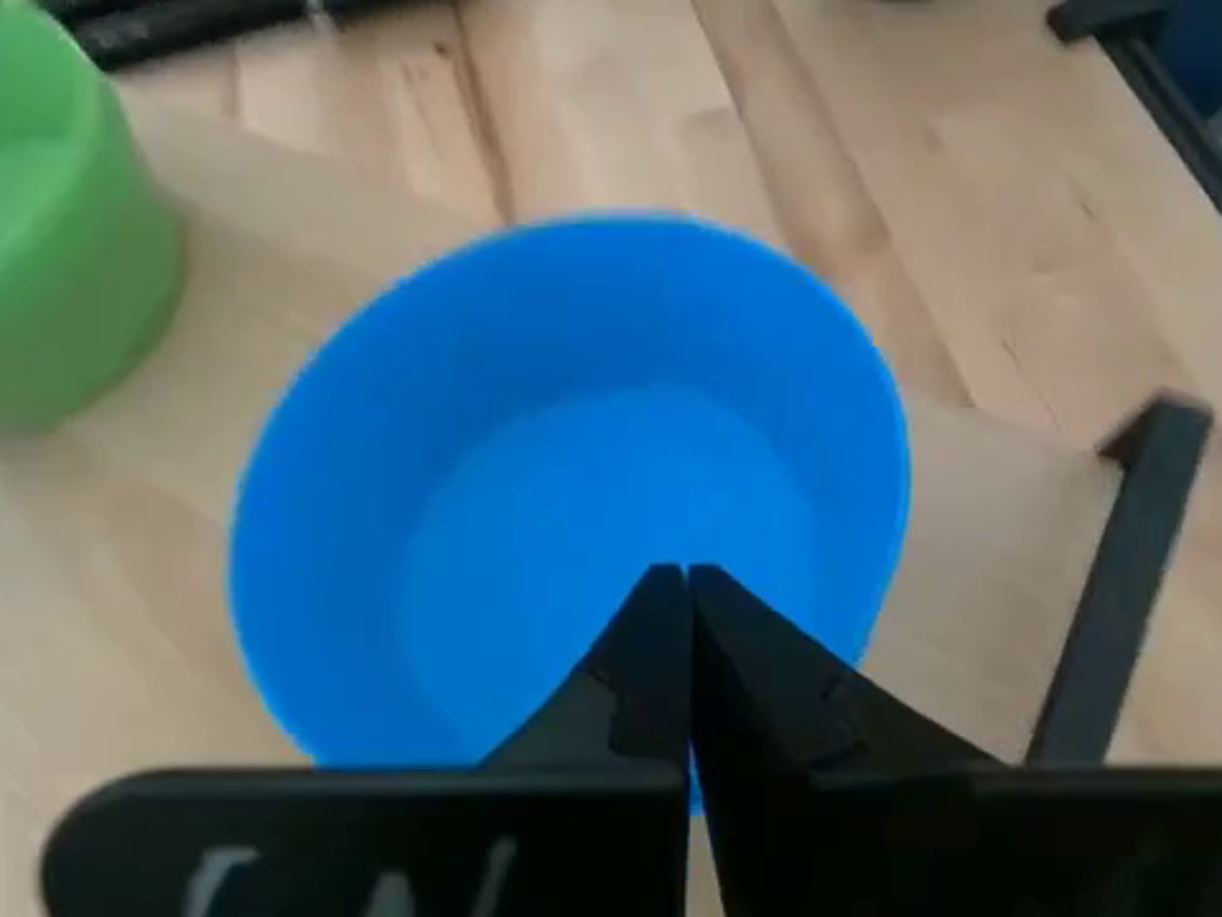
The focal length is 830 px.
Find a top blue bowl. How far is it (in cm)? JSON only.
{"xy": [599, 406], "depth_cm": 19.1}
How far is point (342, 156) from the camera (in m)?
0.47
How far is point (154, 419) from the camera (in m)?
0.24
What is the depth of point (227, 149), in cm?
27.7
